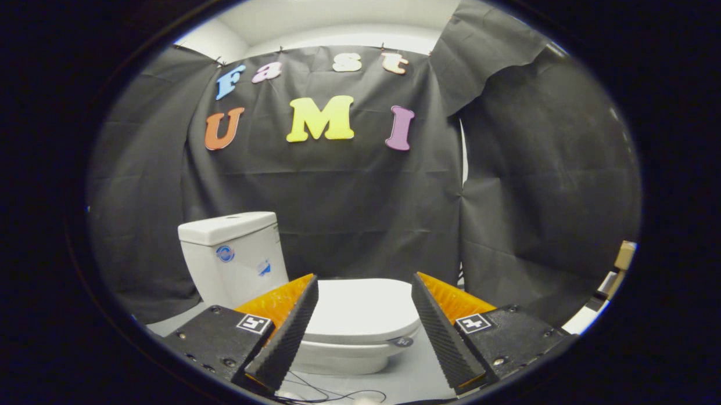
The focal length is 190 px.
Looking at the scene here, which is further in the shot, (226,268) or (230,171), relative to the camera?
(230,171)

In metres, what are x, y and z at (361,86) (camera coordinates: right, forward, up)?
(-0.002, 0.967, 0.849)

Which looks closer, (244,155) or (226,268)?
(226,268)

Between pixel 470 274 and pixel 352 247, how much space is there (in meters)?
0.76

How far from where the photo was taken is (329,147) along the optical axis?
1013mm

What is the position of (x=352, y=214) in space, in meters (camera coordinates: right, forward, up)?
(-0.047, 1.084, -0.079)

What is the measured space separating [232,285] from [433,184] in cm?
113.1

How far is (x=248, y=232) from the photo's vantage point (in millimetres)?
446

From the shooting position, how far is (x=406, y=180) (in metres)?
1.09

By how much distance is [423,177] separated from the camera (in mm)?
1092

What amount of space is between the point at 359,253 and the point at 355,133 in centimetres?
82.8

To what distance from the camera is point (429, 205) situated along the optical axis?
107.9cm

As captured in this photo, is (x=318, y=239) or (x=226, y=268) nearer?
(x=226, y=268)

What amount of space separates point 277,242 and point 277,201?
1.590 feet

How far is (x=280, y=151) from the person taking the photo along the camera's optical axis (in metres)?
0.99

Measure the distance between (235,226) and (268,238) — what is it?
0.19 metres

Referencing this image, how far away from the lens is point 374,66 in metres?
0.98

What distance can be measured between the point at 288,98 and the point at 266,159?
0.49 metres

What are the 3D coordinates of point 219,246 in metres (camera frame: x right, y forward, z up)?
(-0.322, 0.323, -0.114)

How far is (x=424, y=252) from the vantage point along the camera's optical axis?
3.498ft

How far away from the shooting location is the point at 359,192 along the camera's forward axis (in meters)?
1.06
